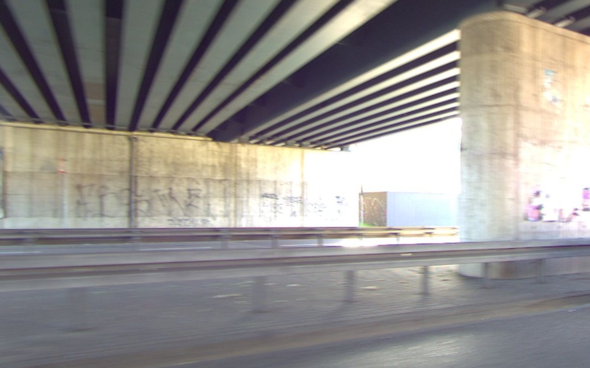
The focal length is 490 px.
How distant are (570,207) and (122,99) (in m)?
15.8

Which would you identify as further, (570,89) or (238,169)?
(238,169)

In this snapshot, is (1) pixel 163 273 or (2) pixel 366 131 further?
(2) pixel 366 131

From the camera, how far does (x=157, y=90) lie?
57.9ft

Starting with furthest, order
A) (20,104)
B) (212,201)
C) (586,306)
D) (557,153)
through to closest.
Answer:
(212,201) > (20,104) > (557,153) > (586,306)

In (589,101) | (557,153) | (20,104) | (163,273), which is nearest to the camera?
(163,273)

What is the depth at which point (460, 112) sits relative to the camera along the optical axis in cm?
929

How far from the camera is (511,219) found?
8904 millimetres

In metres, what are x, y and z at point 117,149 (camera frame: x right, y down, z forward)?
(-8.62, -1.61, 24.36)

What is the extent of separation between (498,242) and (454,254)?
94 centimetres

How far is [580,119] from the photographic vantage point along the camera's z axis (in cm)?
1004

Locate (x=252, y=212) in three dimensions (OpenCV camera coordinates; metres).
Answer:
(-2.36, 1.57, 27.76)

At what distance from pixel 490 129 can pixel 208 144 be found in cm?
1954

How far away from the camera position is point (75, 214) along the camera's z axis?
2342 cm

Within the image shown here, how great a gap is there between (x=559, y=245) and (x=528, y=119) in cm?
237

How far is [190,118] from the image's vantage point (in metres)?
23.4

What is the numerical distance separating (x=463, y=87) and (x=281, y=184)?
19964 mm

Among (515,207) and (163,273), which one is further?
(515,207)

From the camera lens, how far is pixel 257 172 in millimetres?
27932

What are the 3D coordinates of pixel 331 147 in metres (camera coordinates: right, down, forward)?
(2.26, -2.19, 30.53)

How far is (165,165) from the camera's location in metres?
25.5

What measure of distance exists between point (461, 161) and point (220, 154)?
1919 cm

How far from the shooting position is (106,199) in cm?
2409
